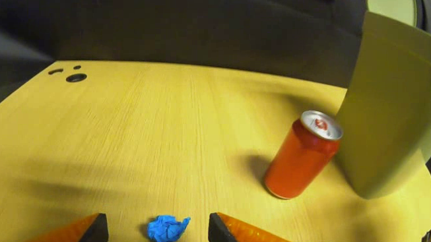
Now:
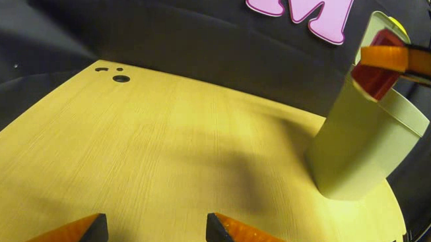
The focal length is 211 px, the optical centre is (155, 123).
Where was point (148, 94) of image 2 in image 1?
[107, 89]
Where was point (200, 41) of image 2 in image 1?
[164, 14]
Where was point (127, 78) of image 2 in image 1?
[84, 75]
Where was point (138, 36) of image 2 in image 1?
[87, 24]
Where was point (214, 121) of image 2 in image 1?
[197, 113]
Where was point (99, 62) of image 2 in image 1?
[55, 64]
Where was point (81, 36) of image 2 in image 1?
[30, 38]
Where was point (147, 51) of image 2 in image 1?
[103, 39]
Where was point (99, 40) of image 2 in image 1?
[50, 39]
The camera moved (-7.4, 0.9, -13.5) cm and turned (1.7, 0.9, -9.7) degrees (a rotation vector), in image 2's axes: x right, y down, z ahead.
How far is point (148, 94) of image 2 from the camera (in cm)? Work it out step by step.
Match in image 1: (107, 89)
Lens distortion: too large to triangulate
Estimated depth ≈ 56.5 cm
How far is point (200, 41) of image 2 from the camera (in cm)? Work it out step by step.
Match in image 1: (164, 14)
Lens distortion: too large to triangulate
Estimated depth ≈ 57.1 cm
